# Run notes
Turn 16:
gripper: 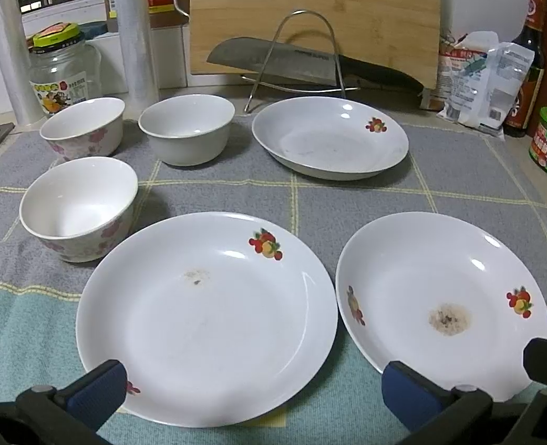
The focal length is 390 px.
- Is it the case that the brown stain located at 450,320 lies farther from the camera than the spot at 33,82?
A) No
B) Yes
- A
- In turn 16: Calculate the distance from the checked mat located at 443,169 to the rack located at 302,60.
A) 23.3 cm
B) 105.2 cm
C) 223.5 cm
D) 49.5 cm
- A
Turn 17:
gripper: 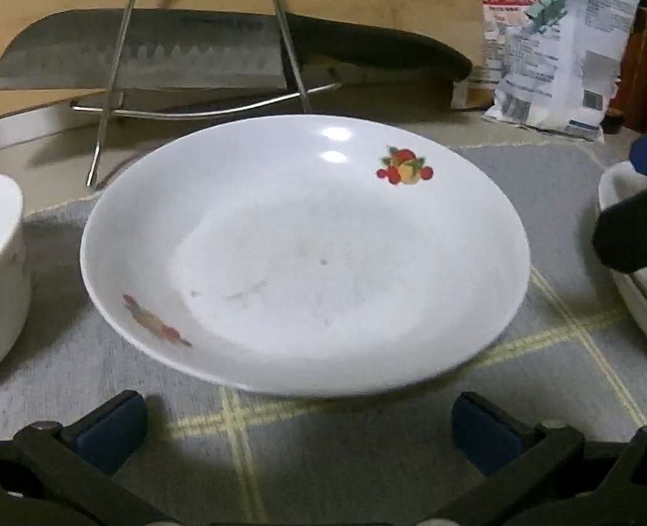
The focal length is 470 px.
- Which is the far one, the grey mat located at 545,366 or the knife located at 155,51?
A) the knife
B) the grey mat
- A
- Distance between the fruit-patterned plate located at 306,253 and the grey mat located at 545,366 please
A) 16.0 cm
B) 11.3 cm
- B
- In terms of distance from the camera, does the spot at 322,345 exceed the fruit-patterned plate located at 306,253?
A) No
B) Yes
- A
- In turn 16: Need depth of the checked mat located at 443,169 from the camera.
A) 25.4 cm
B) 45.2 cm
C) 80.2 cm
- B
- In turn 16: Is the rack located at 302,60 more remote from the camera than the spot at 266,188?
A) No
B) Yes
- B
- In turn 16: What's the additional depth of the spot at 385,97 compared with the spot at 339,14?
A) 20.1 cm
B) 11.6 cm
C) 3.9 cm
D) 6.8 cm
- B
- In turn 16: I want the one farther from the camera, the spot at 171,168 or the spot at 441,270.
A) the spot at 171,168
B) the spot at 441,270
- A
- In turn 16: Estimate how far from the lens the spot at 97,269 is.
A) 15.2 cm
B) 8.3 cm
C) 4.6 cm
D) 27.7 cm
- D
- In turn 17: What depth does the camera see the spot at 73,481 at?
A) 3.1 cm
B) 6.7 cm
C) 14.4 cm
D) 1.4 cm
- B
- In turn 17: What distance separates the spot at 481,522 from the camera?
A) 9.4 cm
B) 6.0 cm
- B
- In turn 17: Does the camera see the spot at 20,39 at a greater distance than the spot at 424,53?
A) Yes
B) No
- B
